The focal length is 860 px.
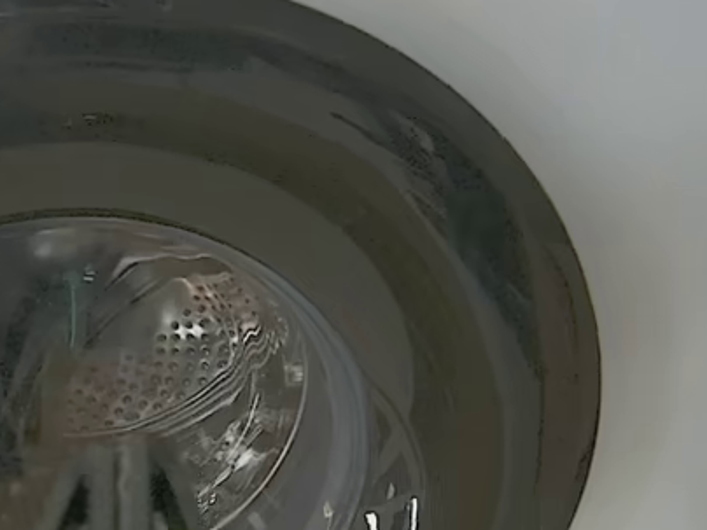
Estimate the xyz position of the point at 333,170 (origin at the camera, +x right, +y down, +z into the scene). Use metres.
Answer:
(-0.008, -0.034, 0.330)

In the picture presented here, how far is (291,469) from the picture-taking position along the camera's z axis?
46.9 centimetres

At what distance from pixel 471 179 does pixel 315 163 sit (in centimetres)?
6.2

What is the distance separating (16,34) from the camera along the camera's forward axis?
278 millimetres

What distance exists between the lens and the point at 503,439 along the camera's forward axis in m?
0.415

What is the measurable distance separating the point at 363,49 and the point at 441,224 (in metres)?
0.075

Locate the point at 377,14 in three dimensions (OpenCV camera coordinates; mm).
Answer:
(7, -90, 332)

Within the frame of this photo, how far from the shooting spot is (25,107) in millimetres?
287

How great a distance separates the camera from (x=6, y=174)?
0.979ft

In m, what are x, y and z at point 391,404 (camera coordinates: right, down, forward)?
(0.016, 0.064, 0.402)

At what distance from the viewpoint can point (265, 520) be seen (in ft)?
1.569

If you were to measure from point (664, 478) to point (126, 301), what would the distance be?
0.301 m

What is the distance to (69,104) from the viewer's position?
0.290m

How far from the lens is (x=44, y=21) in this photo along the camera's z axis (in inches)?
11.04

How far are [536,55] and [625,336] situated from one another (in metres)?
0.155

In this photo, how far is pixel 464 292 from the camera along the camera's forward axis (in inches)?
14.60

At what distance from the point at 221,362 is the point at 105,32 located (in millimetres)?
205
